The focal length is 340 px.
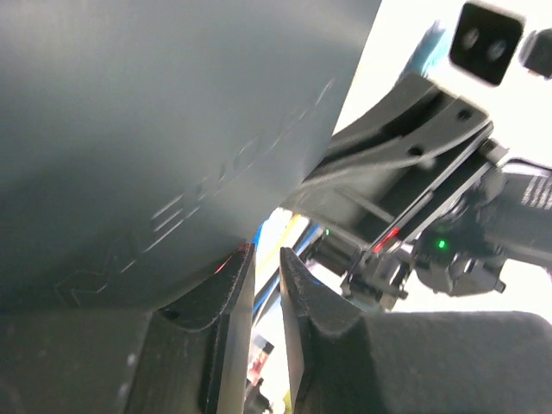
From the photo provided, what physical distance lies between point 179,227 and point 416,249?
27.0 cm

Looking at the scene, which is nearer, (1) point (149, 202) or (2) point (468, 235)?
(1) point (149, 202)

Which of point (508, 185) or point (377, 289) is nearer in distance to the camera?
point (508, 185)

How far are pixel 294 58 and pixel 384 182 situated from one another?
0.12 metres

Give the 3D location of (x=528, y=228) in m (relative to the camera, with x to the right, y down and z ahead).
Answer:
(0.172, 0.012, 0.222)

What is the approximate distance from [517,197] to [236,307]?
0.757 ft

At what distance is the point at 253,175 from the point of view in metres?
0.11

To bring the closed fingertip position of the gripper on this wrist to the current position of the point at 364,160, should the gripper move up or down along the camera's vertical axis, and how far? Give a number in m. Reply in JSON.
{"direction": "up", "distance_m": 0.044}

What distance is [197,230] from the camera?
3.74 inches

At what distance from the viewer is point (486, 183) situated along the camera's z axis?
23.0 centimetres

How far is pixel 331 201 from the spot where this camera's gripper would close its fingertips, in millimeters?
58

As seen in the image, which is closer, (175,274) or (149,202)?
(149,202)

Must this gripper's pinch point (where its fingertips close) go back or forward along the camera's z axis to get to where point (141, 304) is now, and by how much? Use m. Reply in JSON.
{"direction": "back", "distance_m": 0.061}

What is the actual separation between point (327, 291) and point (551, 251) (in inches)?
8.30

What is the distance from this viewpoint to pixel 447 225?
0.891 feet

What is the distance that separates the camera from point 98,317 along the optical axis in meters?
0.03

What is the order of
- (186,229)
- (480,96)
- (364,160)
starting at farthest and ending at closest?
(480,96) > (364,160) > (186,229)

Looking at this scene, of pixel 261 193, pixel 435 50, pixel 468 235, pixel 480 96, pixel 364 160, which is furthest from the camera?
pixel 480 96

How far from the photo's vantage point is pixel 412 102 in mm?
195

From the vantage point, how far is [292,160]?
0.14 m

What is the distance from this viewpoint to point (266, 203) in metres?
0.15

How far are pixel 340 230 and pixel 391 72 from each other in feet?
0.75

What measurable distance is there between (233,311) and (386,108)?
0.558 ft

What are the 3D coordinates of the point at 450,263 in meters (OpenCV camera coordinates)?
(0.154, 0.045, 0.284)

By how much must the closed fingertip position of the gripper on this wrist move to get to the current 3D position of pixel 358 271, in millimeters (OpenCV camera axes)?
(126, 67, 322)

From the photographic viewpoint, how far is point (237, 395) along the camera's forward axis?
0.08m

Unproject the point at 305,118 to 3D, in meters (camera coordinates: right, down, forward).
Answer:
(0.014, -0.034, 0.127)
